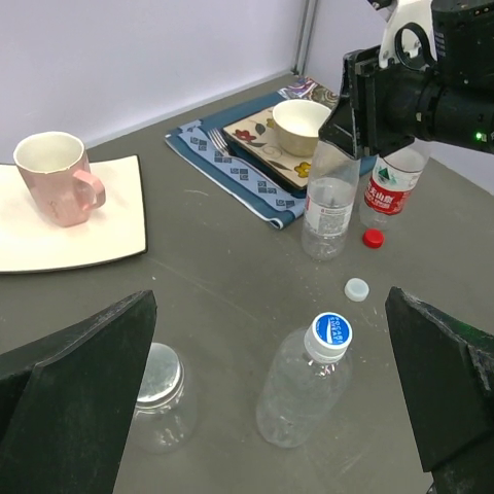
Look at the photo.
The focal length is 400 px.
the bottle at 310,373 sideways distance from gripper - Right 31mm.
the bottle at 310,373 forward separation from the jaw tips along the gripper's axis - 41mm.
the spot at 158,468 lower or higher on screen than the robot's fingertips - Lower.
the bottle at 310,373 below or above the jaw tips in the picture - Below.
